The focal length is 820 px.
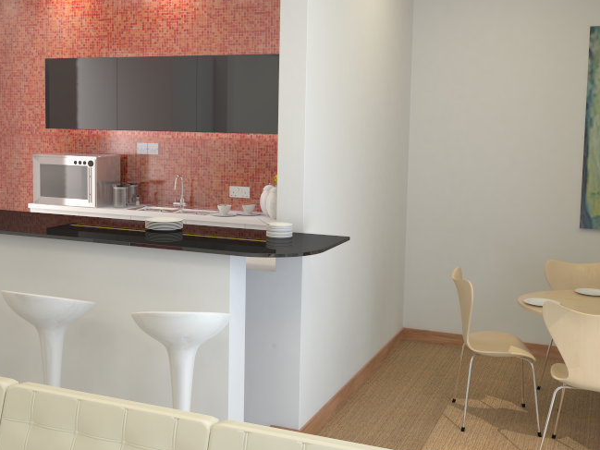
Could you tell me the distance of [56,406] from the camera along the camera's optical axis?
8.79 ft

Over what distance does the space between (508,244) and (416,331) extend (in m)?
1.05

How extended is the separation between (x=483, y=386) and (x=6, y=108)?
537cm

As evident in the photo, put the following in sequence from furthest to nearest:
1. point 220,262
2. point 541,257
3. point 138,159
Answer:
point 138,159 > point 541,257 > point 220,262

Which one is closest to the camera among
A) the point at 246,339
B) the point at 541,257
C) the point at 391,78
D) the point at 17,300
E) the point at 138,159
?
the point at 17,300

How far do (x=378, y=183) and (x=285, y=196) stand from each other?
1564 mm

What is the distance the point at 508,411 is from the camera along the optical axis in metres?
5.38

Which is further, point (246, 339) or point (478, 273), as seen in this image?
point (478, 273)

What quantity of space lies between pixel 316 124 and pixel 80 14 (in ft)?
13.4

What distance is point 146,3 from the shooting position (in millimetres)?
7438

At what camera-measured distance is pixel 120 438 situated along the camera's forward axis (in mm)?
2597

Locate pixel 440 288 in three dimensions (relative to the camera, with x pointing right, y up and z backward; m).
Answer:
(1.14, -0.52, -6.82)

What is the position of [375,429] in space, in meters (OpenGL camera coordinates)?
(0.45, -1.21, -4.99)

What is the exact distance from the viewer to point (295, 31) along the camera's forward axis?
4378 millimetres

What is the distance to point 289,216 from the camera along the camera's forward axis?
4.52 m

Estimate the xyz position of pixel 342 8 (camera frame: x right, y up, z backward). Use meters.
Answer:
(0.25, 1.30, -4.89)

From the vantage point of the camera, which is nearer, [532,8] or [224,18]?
[532,8]

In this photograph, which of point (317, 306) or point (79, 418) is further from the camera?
point (317, 306)

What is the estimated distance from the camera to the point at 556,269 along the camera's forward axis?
5.72 meters

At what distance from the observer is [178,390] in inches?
146

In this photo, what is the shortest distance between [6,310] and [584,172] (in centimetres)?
427

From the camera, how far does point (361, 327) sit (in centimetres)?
576

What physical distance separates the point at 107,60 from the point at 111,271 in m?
3.57
